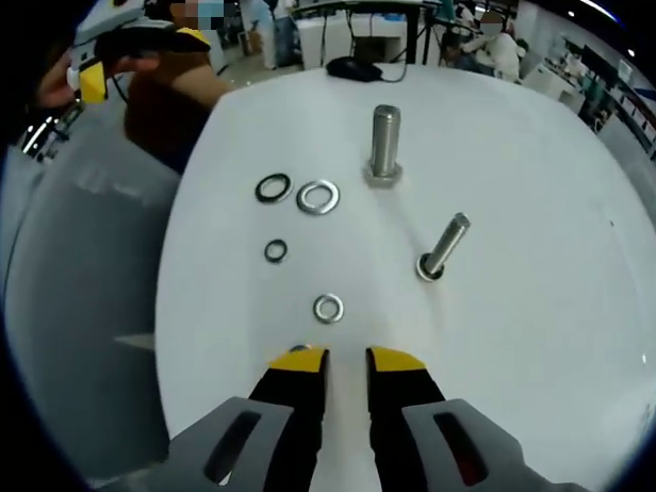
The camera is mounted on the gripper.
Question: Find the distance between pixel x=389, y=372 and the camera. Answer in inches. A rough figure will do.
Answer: Looks like 3in.

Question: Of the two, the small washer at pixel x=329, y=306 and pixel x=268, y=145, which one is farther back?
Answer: Pixel x=268, y=145 is the more distant one.

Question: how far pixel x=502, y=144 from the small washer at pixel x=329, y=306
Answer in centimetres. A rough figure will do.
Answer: Close to 29cm.

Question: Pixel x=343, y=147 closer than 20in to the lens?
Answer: Yes

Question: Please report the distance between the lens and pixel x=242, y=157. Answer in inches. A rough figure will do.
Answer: Its depth is about 9in.

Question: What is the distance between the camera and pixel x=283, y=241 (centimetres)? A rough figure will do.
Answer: About 17cm.

